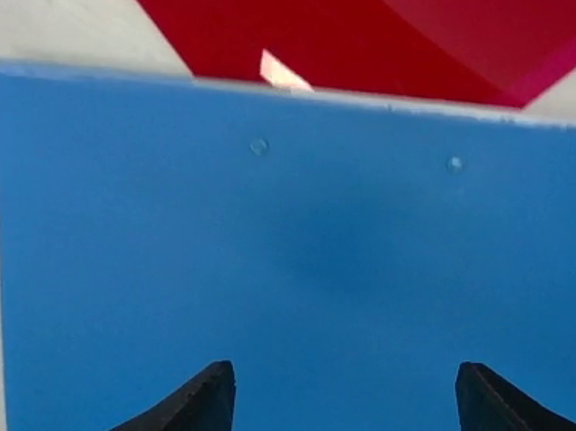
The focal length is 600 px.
> With 10 in more along my pointing direction, would I still be short of the blue folder at [349, 248]? (Y/N)
N
